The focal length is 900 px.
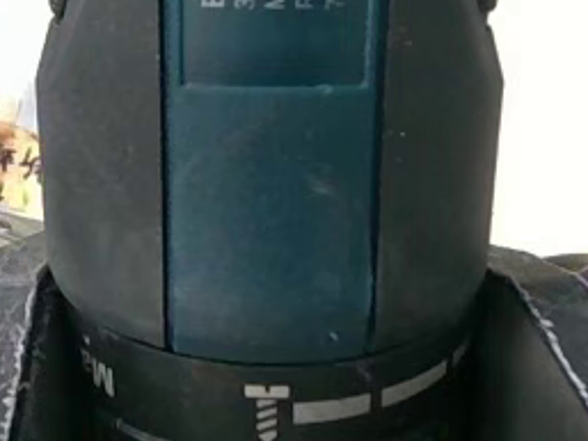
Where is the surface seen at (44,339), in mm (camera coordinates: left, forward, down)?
(19, 69, 9)

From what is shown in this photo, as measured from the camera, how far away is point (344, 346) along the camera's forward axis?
0.070m

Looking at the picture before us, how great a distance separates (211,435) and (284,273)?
1.5cm

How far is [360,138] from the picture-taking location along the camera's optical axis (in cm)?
6.5

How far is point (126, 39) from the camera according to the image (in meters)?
0.063

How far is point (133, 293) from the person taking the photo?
0.227 ft

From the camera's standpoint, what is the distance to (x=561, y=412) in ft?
0.224

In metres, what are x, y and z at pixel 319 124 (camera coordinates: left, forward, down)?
(-0.002, 0.064, -0.007)

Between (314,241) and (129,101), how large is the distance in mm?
17

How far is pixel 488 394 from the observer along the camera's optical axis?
8.2 centimetres

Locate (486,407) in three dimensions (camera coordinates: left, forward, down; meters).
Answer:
(-0.017, 0.082, 0.016)

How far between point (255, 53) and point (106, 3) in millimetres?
11

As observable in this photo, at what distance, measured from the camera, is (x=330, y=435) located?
0.073 meters

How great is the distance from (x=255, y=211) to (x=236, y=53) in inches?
0.45

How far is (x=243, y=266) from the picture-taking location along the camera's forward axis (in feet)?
0.219

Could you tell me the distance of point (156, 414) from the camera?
7.3 cm

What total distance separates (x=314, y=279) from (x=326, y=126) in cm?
1.2
